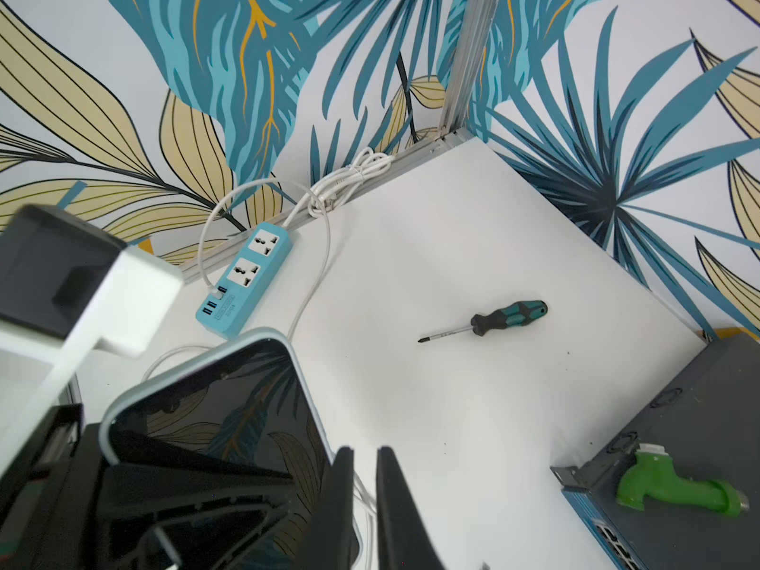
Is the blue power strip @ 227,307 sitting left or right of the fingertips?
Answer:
left
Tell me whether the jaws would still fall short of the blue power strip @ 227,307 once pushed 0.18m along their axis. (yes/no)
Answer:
yes
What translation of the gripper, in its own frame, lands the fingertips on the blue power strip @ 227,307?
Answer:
left 0.176m / down 0.122m / forward 0.286m
